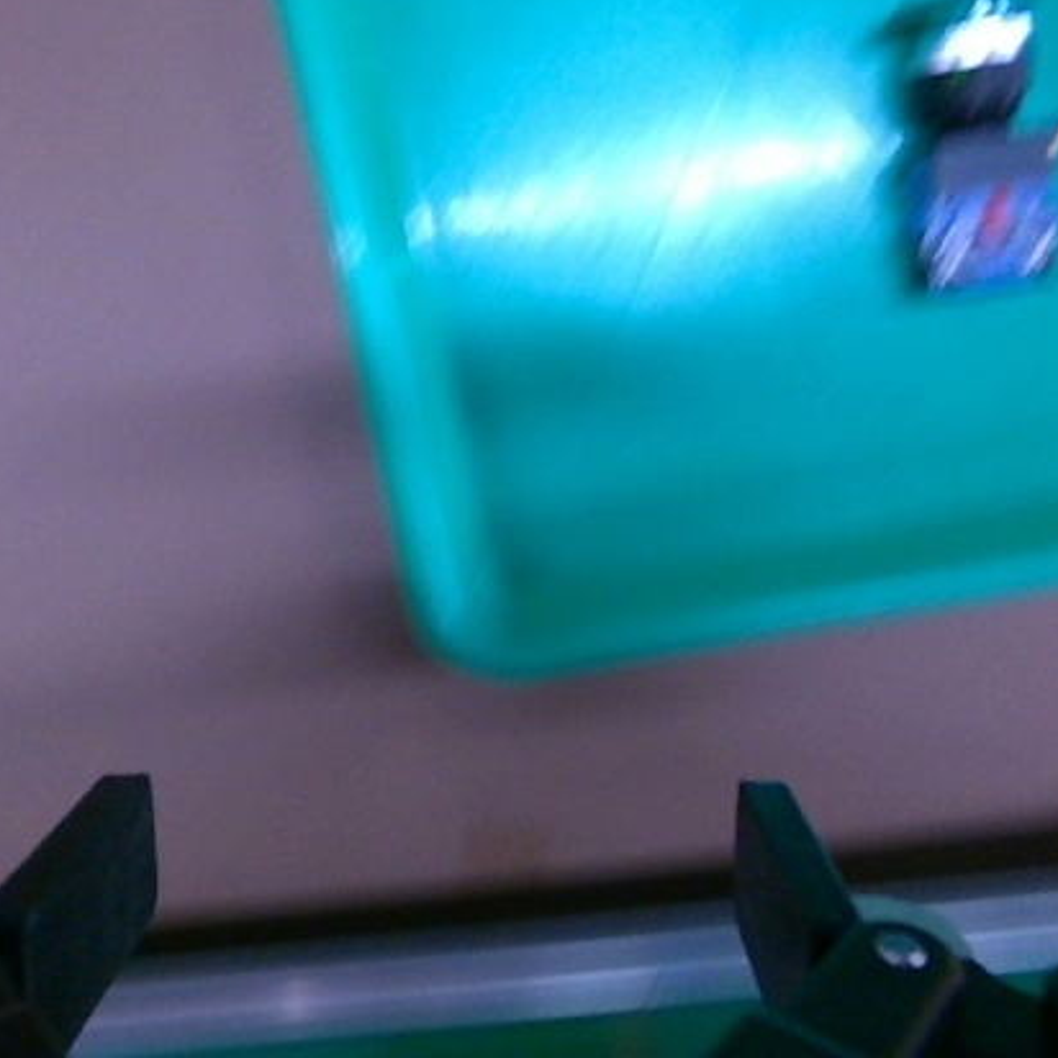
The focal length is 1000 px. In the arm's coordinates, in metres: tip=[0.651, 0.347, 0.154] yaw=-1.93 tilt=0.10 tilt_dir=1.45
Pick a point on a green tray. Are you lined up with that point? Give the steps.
Green tray: pixel (463, 597)
Spot straight below the gripper: (525, 569)
Offset right in the picture ≈ -0.018 m
Offset up in the picture ≈ -0.004 m
Picture right, in the arm's axes = (cos(yaw), sin(yaw)) = (cos(-1.93), sin(-1.93)) = (-0.352, -0.936)
Picture up, in the arm's axes = (-sin(yaw), cos(yaw)) = (0.936, -0.352)
Move = offset right * picture right + offset up * picture up = -0.018 * (-0.352, -0.936) + (-0.004) * (0.936, -0.352) = (0.003, 0.018) m
Target = tip + move = (0.651, 0.347) + (0.003, 0.018) = (0.654, 0.365) m
Length of the move = sqrt(0.003^2 + 0.018^2) = 0.018 m
Lined up (within 0.02 m)? 0.018 < 0.02, so yes
